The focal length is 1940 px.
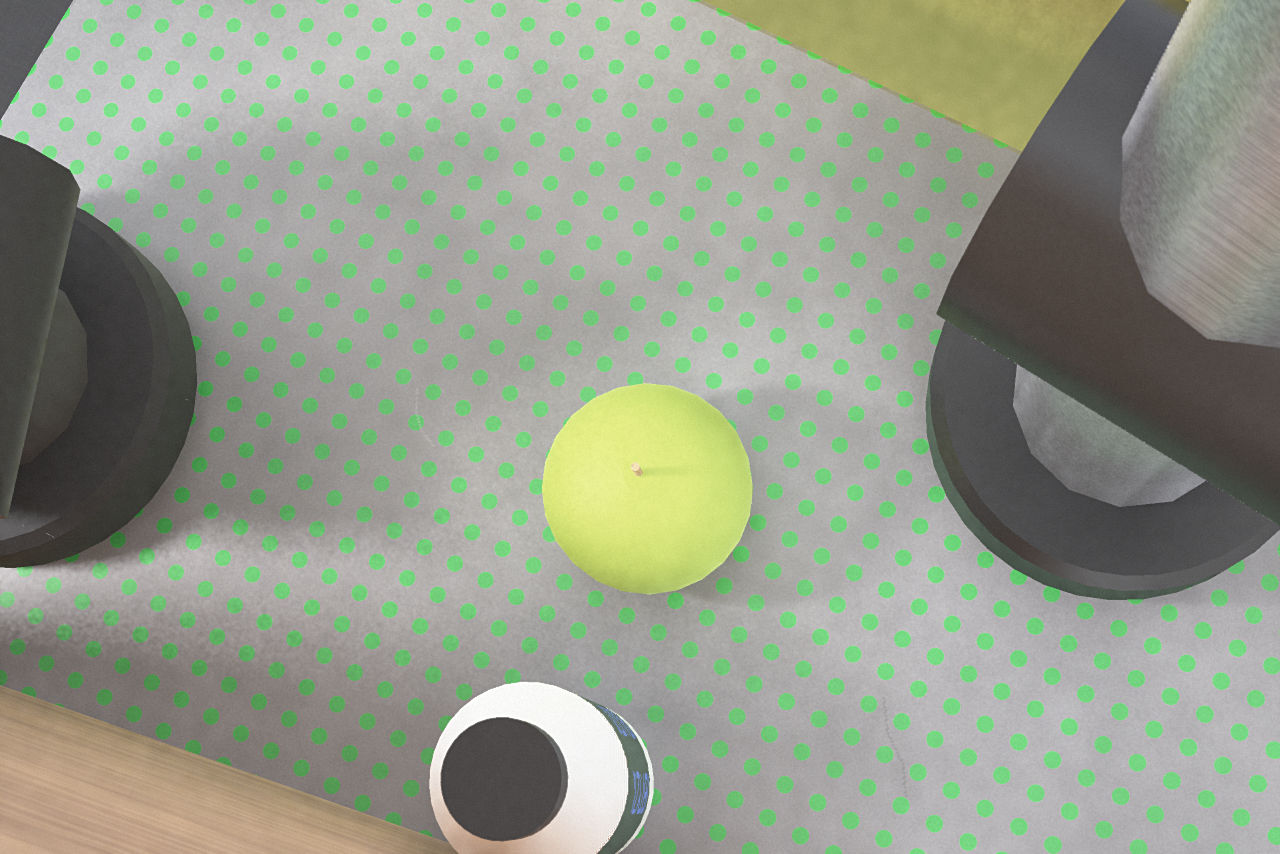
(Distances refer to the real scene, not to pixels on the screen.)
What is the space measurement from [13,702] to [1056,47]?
42.4 centimetres

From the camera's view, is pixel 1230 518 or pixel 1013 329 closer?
pixel 1013 329

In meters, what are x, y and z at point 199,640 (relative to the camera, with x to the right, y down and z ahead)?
(-0.142, 0.069, 0.627)

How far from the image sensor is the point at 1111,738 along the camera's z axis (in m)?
0.59

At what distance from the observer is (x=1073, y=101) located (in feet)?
1.33

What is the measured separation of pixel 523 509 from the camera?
2.050 feet

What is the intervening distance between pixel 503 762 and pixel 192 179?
0.893 feet

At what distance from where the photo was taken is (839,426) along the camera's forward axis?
62.0 centimetres

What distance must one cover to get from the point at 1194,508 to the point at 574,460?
182 millimetres

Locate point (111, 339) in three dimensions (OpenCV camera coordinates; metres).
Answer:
(-0.166, -0.028, 0.612)

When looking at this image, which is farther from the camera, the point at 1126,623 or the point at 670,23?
the point at 670,23

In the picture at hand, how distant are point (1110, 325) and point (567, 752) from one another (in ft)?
0.58

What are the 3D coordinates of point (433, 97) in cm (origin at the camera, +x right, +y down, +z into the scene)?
(-6.9, -11.1, 65.4)

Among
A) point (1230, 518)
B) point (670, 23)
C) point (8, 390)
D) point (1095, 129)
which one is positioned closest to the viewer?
point (1095, 129)

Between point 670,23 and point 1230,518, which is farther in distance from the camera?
point 670,23

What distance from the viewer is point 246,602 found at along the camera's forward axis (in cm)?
62.8

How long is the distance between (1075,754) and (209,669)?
27.4cm

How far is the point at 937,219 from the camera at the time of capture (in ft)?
2.07

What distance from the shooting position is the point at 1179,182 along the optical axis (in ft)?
1.22

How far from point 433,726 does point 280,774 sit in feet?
0.17

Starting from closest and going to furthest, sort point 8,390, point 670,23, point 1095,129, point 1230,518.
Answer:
point 1095,129, point 8,390, point 1230,518, point 670,23

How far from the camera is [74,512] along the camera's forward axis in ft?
1.98

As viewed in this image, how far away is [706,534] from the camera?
1.866 feet
